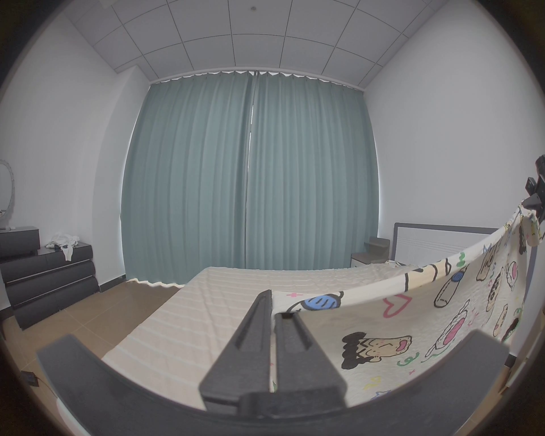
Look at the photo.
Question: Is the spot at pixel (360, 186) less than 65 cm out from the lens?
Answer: No.

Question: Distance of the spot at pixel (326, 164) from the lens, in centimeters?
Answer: 158.0 cm.

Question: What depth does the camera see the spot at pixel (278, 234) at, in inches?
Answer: 60.3 in.

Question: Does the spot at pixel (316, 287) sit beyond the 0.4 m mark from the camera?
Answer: Yes.

